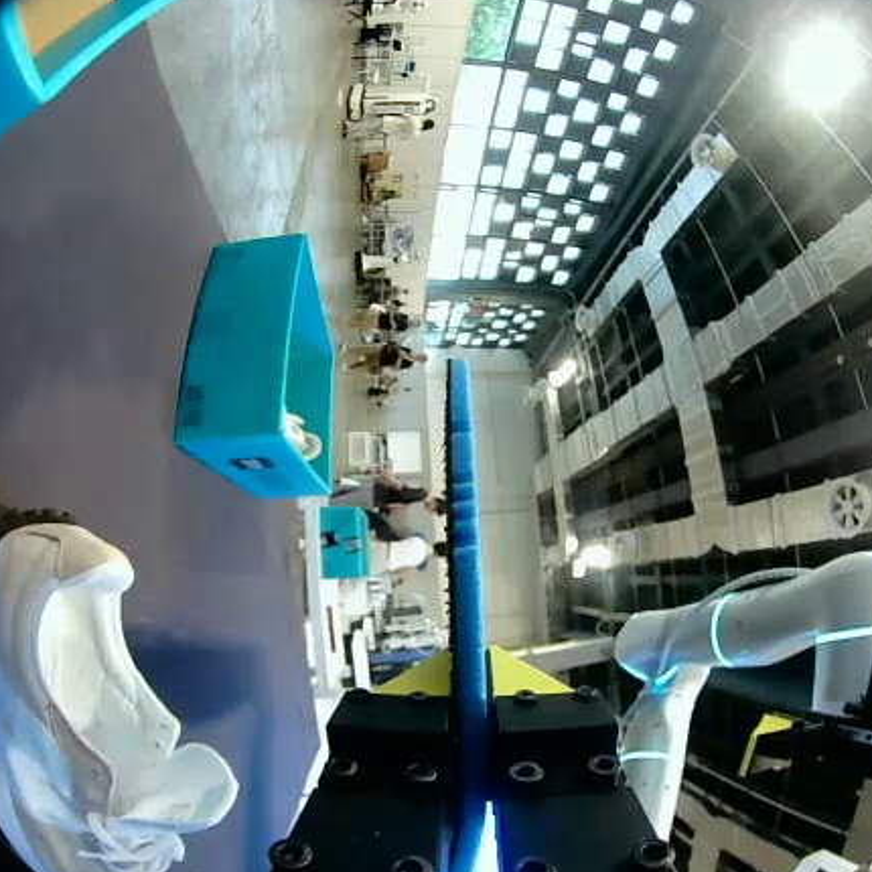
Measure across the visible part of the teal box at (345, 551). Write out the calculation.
Actual size ≈ 27.0 cm
Edges: (345, 507), (345, 576)
Apparent size = 576 − 507 = 69 px
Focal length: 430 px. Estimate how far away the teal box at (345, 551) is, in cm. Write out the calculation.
Distance = focal length × actual size / apparent size = 430 × 27.0 / 69 = 168.3 cm
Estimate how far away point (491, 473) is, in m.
7.52
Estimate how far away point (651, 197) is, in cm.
497.5
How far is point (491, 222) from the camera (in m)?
6.35
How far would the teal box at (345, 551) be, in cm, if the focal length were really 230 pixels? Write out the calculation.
Distance = focal length × actual size / apparent size = 230 × 27.0 / 69 = 90.0 cm
